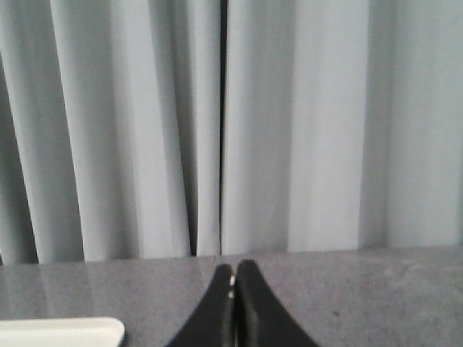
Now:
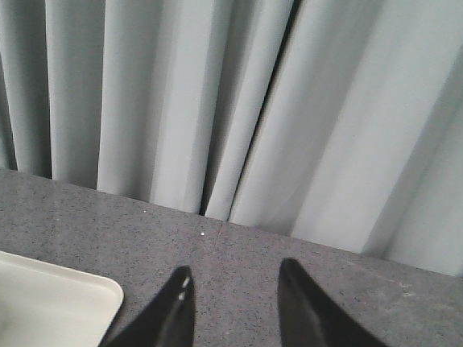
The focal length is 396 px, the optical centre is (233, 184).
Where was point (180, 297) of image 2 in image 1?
on the gripper
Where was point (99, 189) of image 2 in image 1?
[87, 260]
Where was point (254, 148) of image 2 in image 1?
[224, 171]
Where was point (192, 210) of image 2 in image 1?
[183, 254]
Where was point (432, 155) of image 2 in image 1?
[386, 135]
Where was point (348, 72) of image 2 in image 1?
[285, 82]
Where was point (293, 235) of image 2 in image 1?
[289, 255]
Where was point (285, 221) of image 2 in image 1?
[277, 242]
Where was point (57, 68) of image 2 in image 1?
[27, 150]
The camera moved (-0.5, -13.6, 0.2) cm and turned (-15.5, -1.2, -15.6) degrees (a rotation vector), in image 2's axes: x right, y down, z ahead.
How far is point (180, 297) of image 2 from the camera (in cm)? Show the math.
In image 1: it moves with the camera, so can't triangulate
Depth ≈ 9.1 cm
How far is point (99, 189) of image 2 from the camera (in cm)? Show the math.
In image 1: (87, 260)
Lens distortion: small
With the camera's turn undone = (87, 260) rotated by (15.5, 1.2, 15.6) degrees = (96, 113)
Shift in y = 113 - 189 = -76 px
Pixels from centre = 113 - 184 = -71 px
Depth = (focal length × move down - pixels from centre × move ahead) / shift = (396 × (-13.6) - (-71) × 0.2) / (-76) = (-5385.6 - (-14.2)) / (-76) = -5371.4 / (-76) = 70.7 cm
